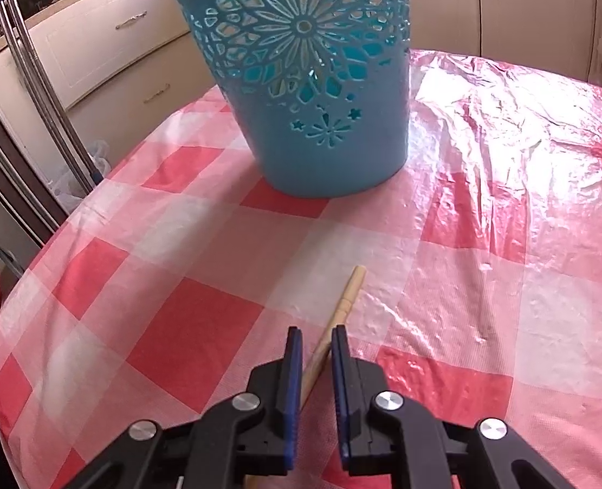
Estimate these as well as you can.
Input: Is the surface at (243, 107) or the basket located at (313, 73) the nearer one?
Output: basket located at (313, 73)
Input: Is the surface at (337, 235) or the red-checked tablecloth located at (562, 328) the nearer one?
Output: red-checked tablecloth located at (562, 328)
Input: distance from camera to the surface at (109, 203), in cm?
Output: 24.9
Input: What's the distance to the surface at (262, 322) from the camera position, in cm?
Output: 14.2
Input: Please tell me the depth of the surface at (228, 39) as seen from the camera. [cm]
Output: 12.0
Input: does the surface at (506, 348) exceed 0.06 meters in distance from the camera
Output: yes
